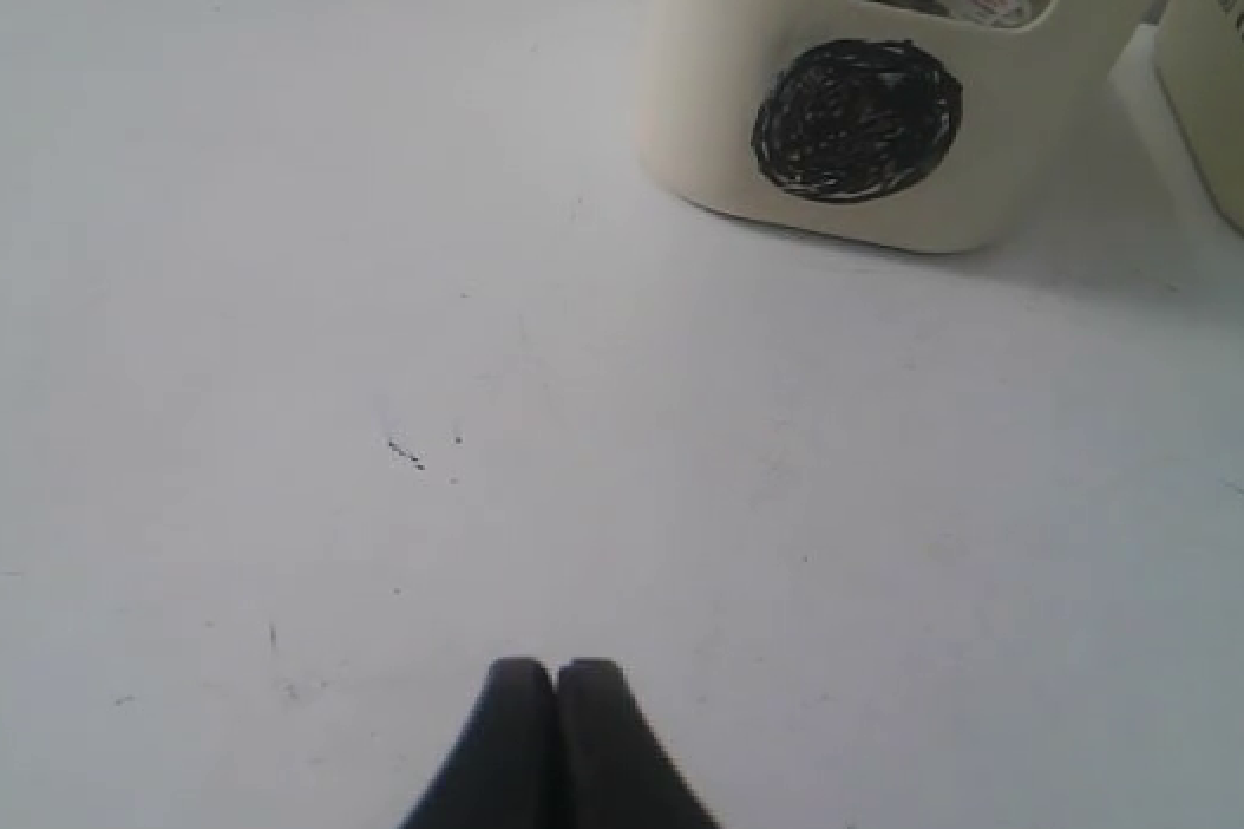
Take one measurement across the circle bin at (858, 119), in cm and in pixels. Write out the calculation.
Actual size ≈ 13.8 cm
Edge pixels: (645, 86), (1096, 86)
Size in pixels = 1096 - 645 = 451 px
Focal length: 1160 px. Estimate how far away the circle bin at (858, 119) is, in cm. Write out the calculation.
Depth = focal length * actual size / size in pixels = 1160 * 13.8 / 451 = 35.5 cm
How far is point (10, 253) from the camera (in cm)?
34.3
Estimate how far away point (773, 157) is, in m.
0.388
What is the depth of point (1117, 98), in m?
0.552
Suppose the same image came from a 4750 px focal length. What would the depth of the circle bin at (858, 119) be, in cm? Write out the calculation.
Depth = focal length * actual size / size in pixels = 4750 * 13.8 / 451 = 145.3 cm
